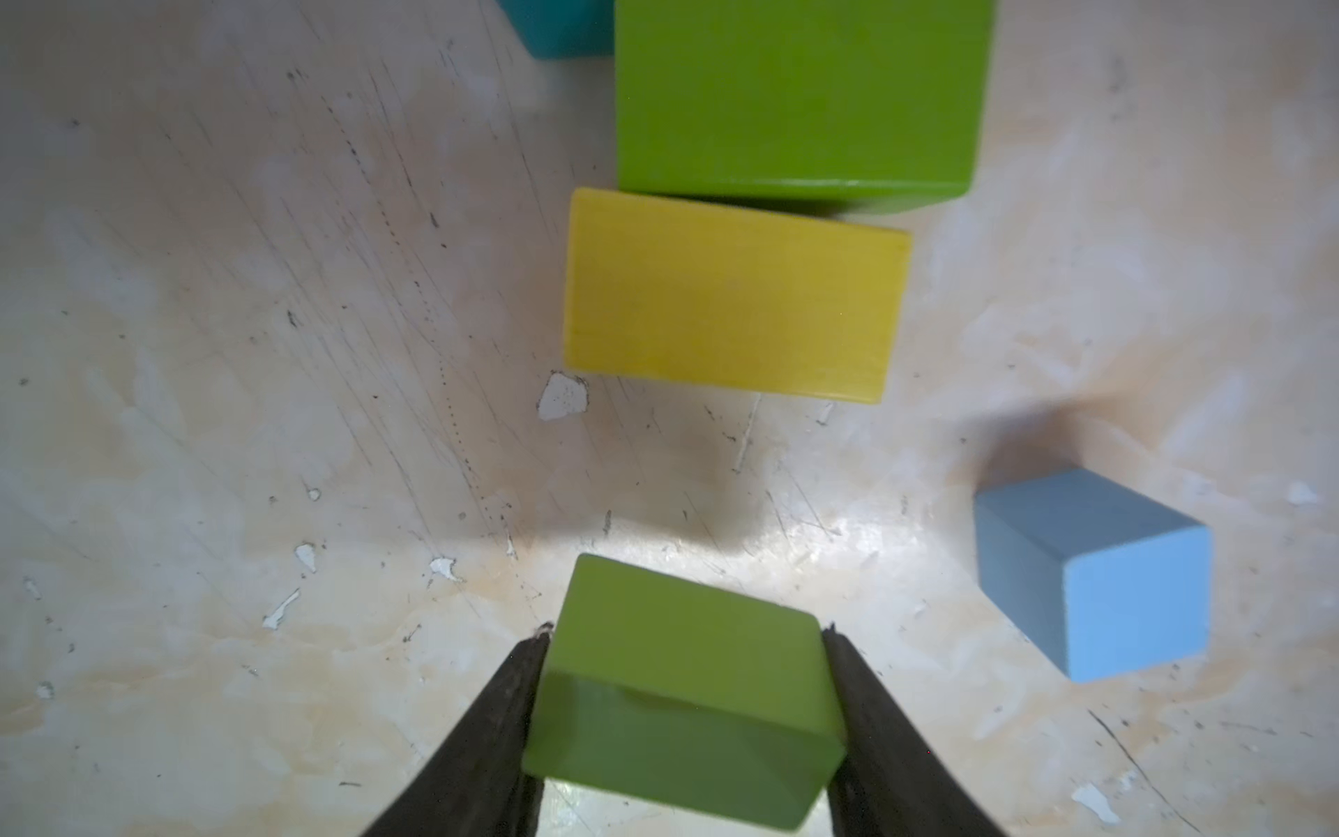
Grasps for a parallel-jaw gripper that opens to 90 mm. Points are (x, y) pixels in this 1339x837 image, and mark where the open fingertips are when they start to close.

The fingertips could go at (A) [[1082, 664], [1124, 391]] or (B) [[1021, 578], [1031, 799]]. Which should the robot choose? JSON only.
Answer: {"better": "A", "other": "finger_hits_object"}

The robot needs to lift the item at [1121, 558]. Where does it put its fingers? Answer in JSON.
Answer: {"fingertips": [[968, 617], [1147, 484]]}

